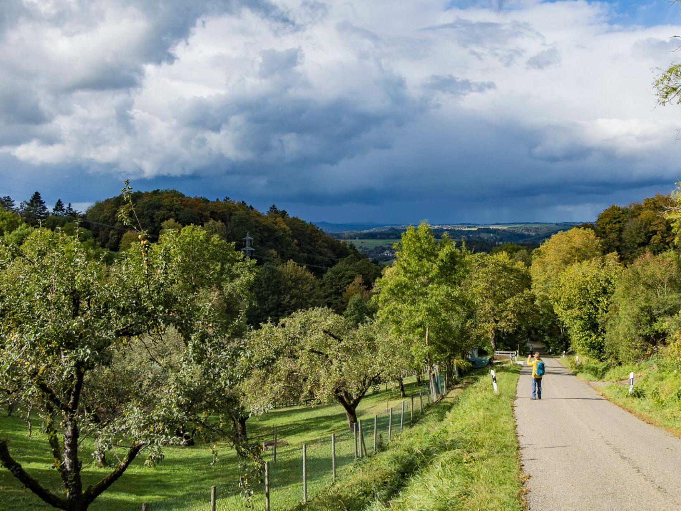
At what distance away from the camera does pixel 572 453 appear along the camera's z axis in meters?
12.1

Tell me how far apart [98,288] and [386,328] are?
26.9 meters

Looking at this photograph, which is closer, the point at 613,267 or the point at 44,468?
the point at 44,468

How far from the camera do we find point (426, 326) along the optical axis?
31409mm

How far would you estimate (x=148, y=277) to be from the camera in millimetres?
11360

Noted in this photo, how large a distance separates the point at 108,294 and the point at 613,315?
3911 centimetres

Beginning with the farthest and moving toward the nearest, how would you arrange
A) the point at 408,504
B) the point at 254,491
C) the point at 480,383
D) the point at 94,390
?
the point at 480,383, the point at 254,491, the point at 94,390, the point at 408,504

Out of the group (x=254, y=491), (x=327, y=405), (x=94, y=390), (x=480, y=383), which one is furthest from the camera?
(x=327, y=405)

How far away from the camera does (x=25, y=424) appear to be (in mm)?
29783

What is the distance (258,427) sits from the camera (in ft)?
128

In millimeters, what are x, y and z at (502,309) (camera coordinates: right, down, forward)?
(17852, 5896, 57680)

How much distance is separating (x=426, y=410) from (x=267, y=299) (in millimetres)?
47367

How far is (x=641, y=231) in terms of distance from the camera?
69.3 metres

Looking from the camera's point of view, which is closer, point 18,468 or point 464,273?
point 18,468

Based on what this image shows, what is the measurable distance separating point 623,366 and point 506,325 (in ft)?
69.8

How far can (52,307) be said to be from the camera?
10.3 metres

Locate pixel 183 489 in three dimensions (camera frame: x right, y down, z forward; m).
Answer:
(-5.94, 8.93, 20.80)

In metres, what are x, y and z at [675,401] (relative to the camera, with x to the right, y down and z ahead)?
(11.10, 4.82, 17.07)

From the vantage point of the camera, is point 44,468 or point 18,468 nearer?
point 18,468

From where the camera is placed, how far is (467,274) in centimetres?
3750

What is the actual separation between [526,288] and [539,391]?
52106 mm

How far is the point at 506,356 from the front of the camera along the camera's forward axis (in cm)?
6374

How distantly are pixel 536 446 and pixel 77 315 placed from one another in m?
11.0
